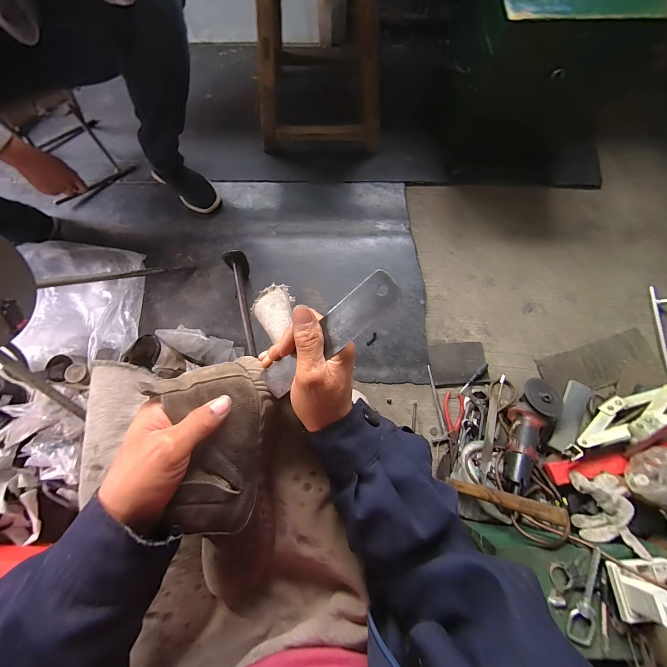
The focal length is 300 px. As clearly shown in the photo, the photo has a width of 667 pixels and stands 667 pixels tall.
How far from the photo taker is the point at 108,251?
0.800 m

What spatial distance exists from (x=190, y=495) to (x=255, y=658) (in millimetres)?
191

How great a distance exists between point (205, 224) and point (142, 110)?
0.272 meters

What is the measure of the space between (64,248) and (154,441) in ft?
2.746

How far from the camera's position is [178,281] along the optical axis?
0.809 m

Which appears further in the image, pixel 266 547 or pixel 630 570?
pixel 630 570

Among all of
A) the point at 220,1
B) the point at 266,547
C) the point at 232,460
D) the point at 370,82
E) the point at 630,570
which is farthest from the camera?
the point at 220,1

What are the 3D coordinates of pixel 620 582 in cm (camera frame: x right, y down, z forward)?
(44.3, 38.5, 45.7)

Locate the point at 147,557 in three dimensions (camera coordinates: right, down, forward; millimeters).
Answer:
(-125, 150, 199)

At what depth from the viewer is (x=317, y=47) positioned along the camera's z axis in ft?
3.156

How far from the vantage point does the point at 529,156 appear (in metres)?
0.827

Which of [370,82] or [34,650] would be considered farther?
[370,82]

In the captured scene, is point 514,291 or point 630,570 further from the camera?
point 514,291

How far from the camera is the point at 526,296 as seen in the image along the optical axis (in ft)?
2.628

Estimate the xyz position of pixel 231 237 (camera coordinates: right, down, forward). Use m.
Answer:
(-0.294, -0.277, 0.856)

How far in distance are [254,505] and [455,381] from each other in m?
0.614

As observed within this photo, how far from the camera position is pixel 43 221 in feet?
2.582

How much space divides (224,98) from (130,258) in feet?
1.929

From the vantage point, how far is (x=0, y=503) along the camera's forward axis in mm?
579

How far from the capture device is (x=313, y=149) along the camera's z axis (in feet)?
2.859

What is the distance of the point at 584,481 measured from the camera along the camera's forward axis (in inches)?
22.72

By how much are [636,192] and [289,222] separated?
0.946 metres

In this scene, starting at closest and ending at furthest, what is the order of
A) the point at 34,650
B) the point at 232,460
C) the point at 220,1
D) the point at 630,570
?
1. the point at 34,650
2. the point at 232,460
3. the point at 630,570
4. the point at 220,1
